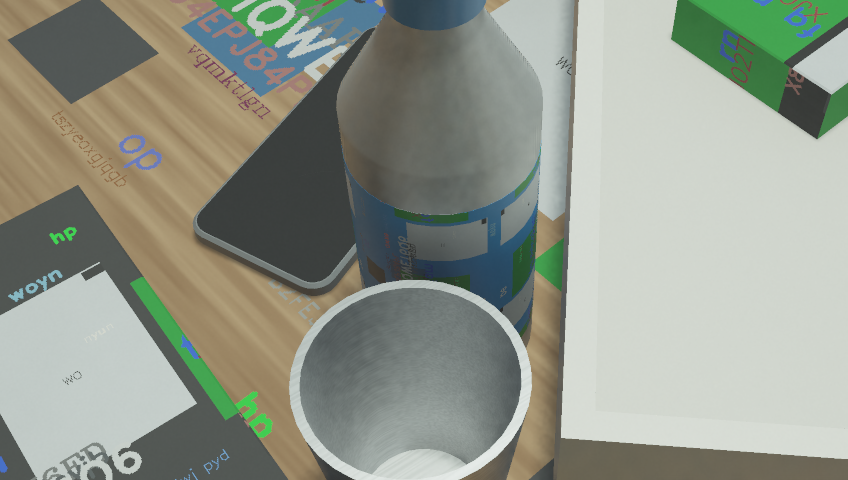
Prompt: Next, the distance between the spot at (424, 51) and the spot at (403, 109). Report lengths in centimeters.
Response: 1.9

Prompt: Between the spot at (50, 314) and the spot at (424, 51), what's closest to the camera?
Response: spot at (424, 51)

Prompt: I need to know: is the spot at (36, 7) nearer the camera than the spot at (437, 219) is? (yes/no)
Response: no

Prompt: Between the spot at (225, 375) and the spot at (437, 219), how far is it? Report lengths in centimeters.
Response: 13.6

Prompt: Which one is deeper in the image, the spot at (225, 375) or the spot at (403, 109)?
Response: spot at (225, 375)

